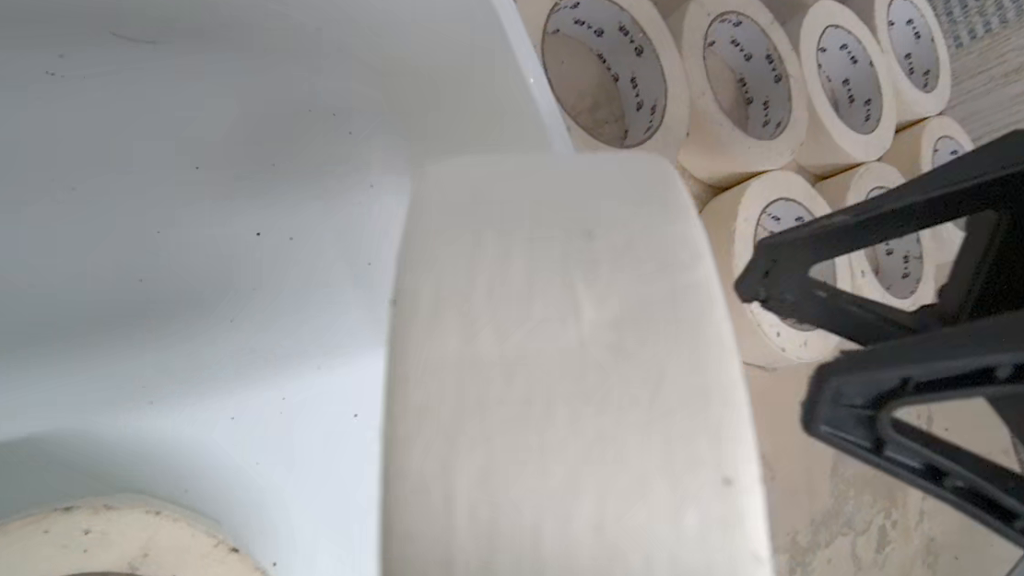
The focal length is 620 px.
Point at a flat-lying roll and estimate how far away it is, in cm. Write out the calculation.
Pixel: (848, 69)
Opposite edges: (841, 5), (847, 168)
Apparent size = sqrt((847 - 841)**2 + (168 - 5)**2) = 163 px
Actual size ~ 11.7 cm
Depth = focal length * actual size / apparent size = 620 * 11.7 / 163 = 44.5 cm
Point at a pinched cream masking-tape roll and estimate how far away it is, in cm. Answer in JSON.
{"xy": [774, 204], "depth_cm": 38.3}
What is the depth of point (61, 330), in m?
0.21
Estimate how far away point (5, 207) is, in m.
0.20
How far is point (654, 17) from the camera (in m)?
0.34
